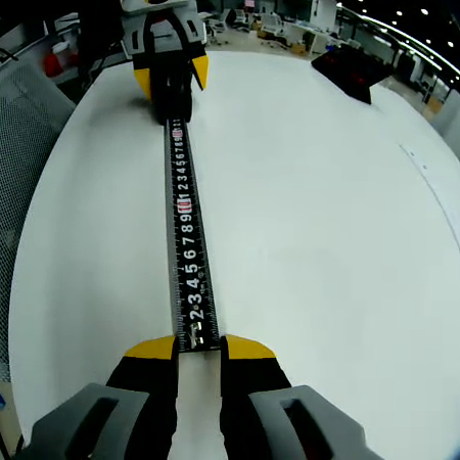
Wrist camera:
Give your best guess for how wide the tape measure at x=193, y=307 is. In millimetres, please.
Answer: 27mm
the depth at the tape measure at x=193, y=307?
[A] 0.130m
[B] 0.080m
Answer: [A] 0.130m
